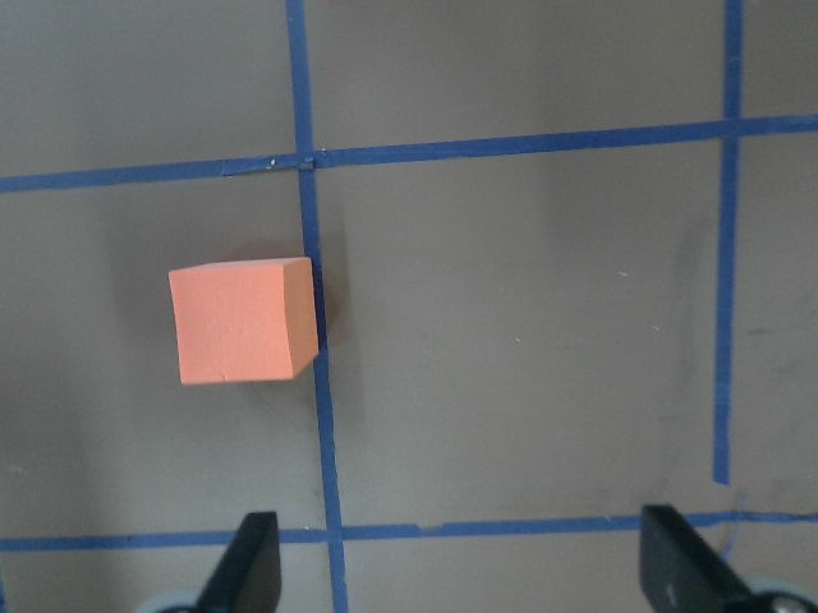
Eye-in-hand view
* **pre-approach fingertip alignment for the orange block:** 0.097 metres left, then 0.040 metres up
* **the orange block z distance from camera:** 0.302 metres
